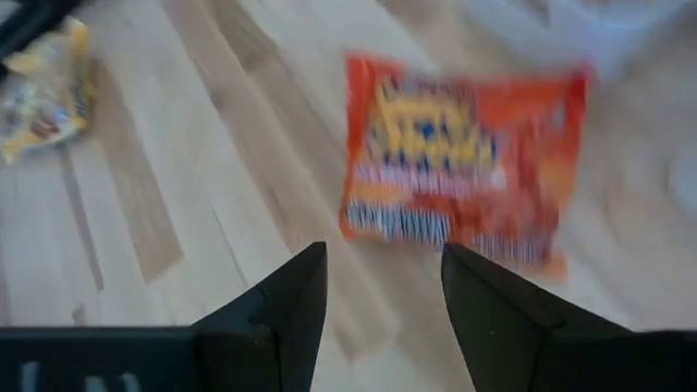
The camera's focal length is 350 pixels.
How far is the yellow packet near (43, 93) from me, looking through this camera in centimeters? In this image, the depth of the yellow packet near (43, 93) is roughly 37.7 cm.
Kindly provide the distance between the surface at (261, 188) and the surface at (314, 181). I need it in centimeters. The distance of the surface at (261, 188) from the surface at (314, 181) is about 4.8 cm.
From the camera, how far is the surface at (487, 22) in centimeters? The estimated depth of the surface at (487, 22) from the camera is 25.4 cm.
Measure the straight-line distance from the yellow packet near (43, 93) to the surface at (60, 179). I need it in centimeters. The estimated distance from the surface at (60, 179) to the yellow packet near (43, 93) is 9.4 cm.
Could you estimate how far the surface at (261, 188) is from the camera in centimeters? From the viewpoint of this photo, the surface at (261, 188) is 29.3 cm away.
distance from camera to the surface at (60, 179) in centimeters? As far as I can tell, the surface at (60, 179) is 38.6 cm from the camera.
